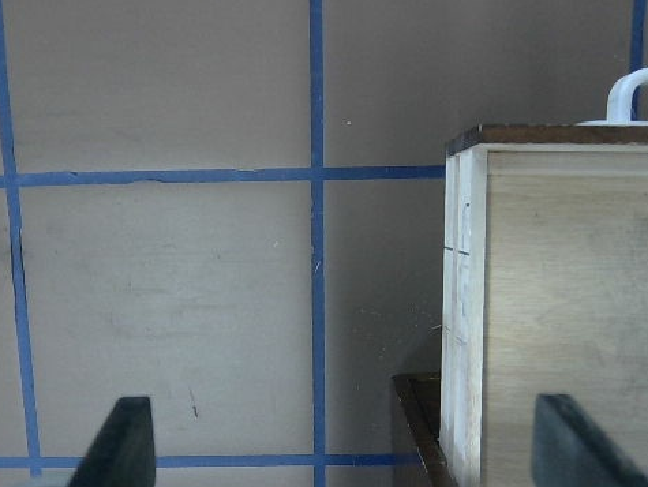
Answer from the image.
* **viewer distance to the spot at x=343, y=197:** 49.1 cm.
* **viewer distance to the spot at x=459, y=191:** 36.2 cm.
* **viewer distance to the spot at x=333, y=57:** 47.6 cm.
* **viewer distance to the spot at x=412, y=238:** 49.8 cm.
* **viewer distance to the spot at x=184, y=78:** 47.5 cm.
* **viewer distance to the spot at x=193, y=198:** 48.8 cm.
